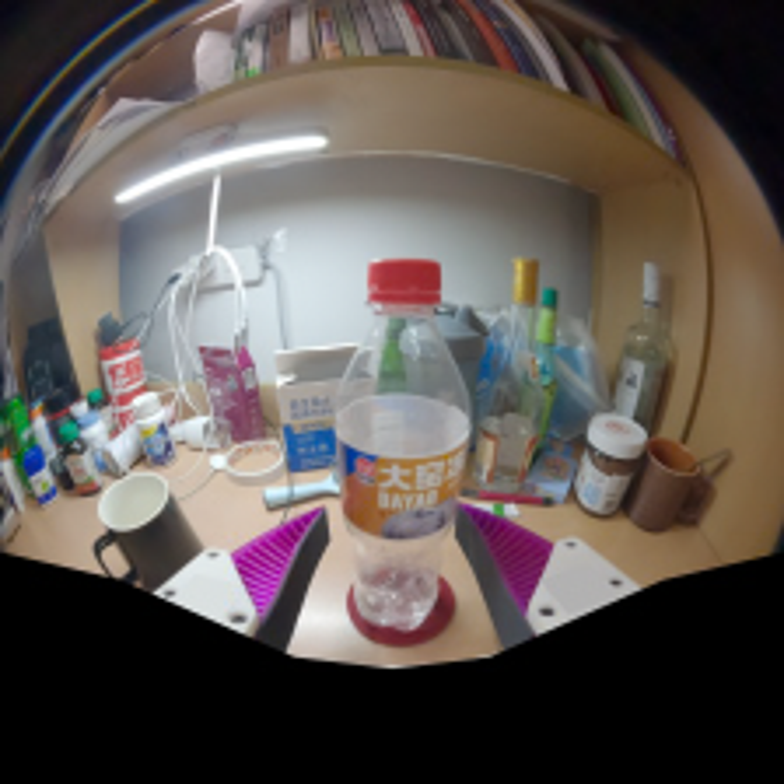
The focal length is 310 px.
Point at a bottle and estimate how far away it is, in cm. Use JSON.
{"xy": [400, 453], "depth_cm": 11.6}
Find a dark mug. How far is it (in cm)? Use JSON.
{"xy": [159, 544], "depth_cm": 16.8}
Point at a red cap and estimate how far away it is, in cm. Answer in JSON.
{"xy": [397, 281], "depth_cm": 11.0}
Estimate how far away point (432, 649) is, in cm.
17.2
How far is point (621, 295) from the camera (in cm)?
40.7
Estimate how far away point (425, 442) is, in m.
0.116
